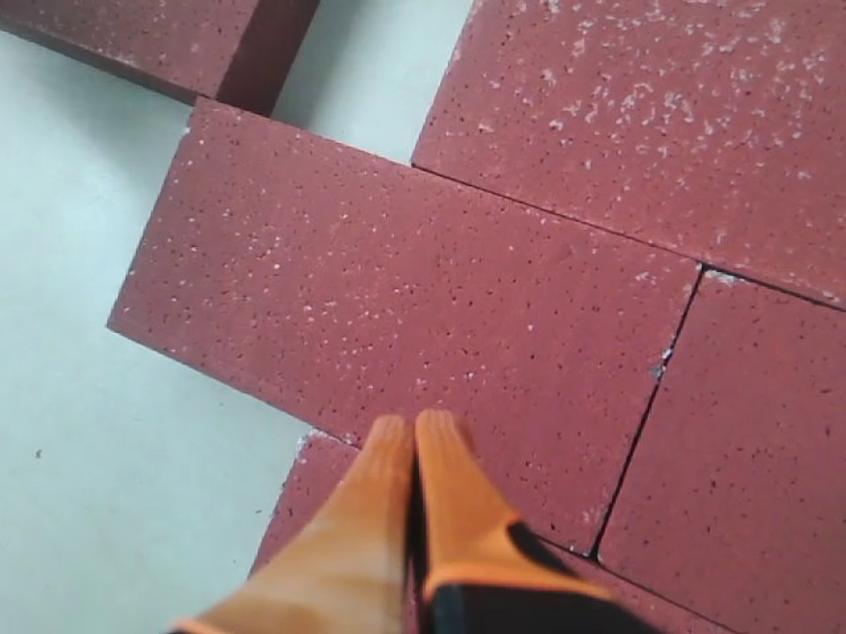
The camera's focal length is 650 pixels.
From the wrist camera view, how far is the brick at <727, 525> from the fingertips? Give it in cm.
Answer: 16.8 cm
